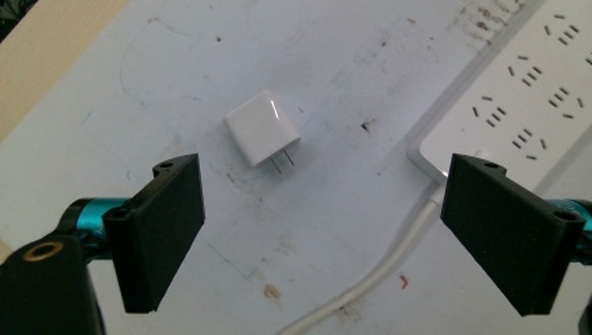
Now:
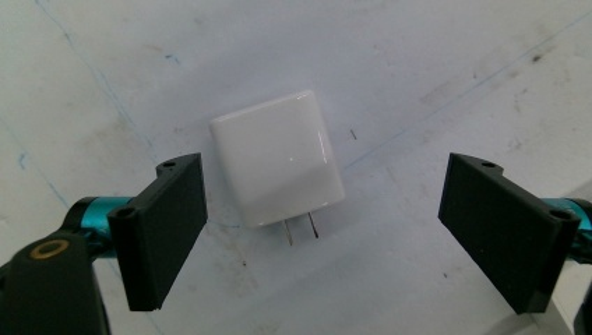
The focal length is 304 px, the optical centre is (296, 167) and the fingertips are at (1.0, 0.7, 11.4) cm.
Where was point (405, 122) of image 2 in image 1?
[326, 95]
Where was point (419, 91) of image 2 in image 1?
[328, 77]
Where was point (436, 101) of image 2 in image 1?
[339, 80]
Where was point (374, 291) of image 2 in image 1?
[340, 194]
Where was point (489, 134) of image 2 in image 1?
[374, 88]
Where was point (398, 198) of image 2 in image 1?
[336, 137]
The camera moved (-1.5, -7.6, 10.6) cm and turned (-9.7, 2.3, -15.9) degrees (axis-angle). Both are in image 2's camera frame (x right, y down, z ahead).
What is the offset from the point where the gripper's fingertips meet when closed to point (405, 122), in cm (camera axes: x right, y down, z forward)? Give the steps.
Same point in image 1: (326, 95)
Lens distortion: small
Corrected for the turn = (326, 95) rotated by (9.7, -2.3, 15.9) degrees = (342, 49)
Shift in y = 49 - 122 = -73 px
Pixels from centre = 49 - 167 = -118 px
Depth = (focal length * move down - pixels from centre * move ahead) / shift = (304 * (-7.6) - (-118) * 10.6) / (-73) = (-2310.4 - (-1250.8)) / (-73) = -1059.6 / (-73) = 14.5 cm
Right of the camera = (x - centre x) * depth / focal length = (405 - 296) * 14.5 / 304 = 5.2 cm
Down from the camera = (y - centre y) * depth / focal length = (122 - 167) * 14.5 / 304 = -2.1 cm
From the fingertips = (right, down, depth) - fingertips = (5.2, -2.1, 14.5) - (1.0, 0.7, 11.4) = (4.2, -2.8, 3.1) cm
Would closing now pinch that exact spot? no
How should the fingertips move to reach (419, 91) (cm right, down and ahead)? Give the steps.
Same point in image 1: (328, 77)
Lens distortion: small
Corrected for the turn = (328, 77) rotated by (9.7, -2.3, 15.9) degrees = (350, 30)
Shift in x = 350 - 419 = -69 px
Pixels from centre = 350 - 296 = 54 px
Depth = (focal length * move right - pixels from centre * move ahead) / shift = (304 * (-1.5) - 54 * 10.6) / (-69) = (-456 - 572.4) / (-69) = -1028.4 / (-69) = 14.9 cm
Right of the camera = (x - centre x) * depth / focal length = (419 - 296) * 14.9 / 304 = 6.0 cm
Down from the camera = (y - centre y) * depth / focal length = (91 - 167) * 14.9 / 304 = -3.7 cm
From the fingertips = (right, down, depth) - fingertips = (6.0, -3.7, 14.9) - (1.0, 0.7, 11.4) = (5.0, -4.4, 3.5) cm
Would closing now pinch that exact spot? no
